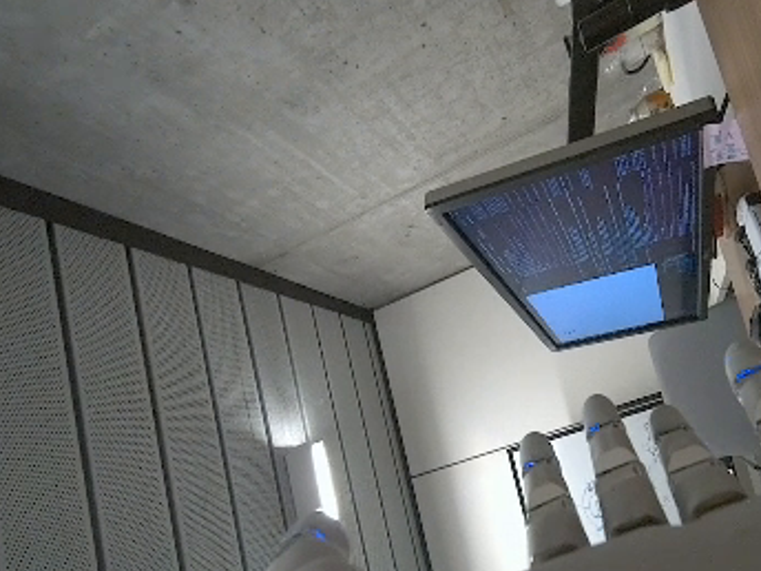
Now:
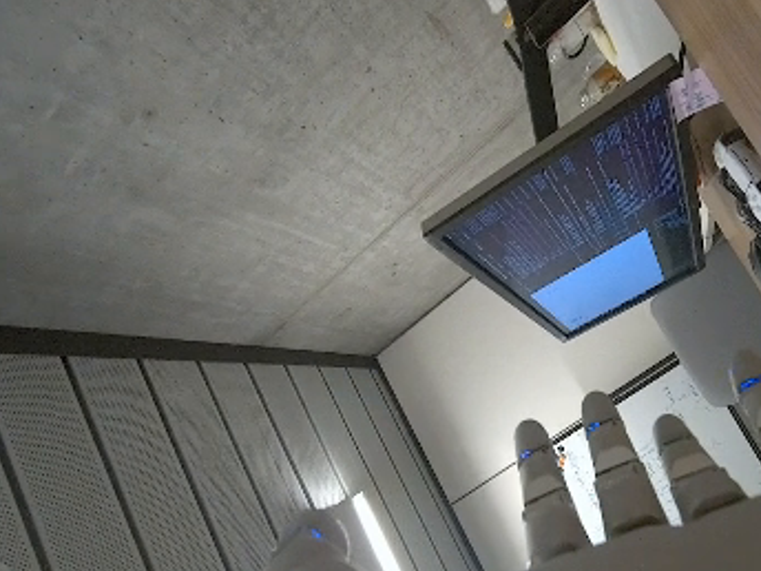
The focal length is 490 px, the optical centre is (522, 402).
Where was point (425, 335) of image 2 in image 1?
[427, 304]
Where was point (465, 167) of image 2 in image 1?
[501, 150]
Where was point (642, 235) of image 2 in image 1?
[649, 270]
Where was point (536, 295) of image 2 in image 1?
[532, 298]
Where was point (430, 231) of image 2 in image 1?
[432, 204]
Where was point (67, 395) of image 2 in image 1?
[42, 261]
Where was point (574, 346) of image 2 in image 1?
[563, 358]
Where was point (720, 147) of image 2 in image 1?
[743, 204]
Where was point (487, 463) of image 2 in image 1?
[459, 447]
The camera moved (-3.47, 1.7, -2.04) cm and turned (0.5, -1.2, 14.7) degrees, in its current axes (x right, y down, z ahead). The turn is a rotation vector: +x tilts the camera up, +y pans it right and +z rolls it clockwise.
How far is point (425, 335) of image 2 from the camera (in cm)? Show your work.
Same point in image 1: (427, 304)
Lens distortion: small, but non-square pixels can throw off triangulation
Depth by eye: about 266.6 cm
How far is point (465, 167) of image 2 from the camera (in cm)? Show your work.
Same point in image 1: (501, 150)
Lens distortion: small, but non-square pixels can throw off triangulation
Depth by eye: about 176.9 cm
